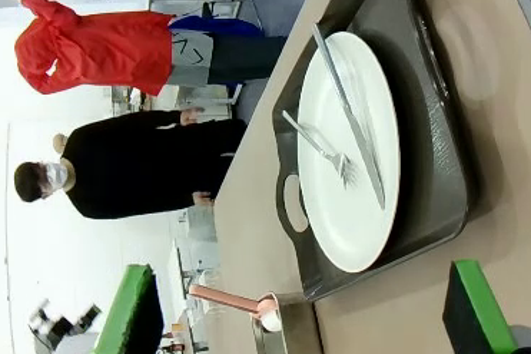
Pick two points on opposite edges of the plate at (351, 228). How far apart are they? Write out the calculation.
Actual size ≈ 25.2 cm
Opposite edges: (349, 33), (349, 271)
Size in pixels = 271 − 33 = 238 px
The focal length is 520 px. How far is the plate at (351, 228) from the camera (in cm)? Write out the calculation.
Depth = focal length × actual size ÷ size in pixels = 520 × 25.2 ÷ 238 = 55.1 cm
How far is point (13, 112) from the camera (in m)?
4.165
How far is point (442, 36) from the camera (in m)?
0.419
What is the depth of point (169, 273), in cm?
445.9
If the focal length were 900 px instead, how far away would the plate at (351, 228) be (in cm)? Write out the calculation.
Depth = focal length × actual size ÷ size in pixels = 900 × 25.2 ÷ 238 = 95.3 cm
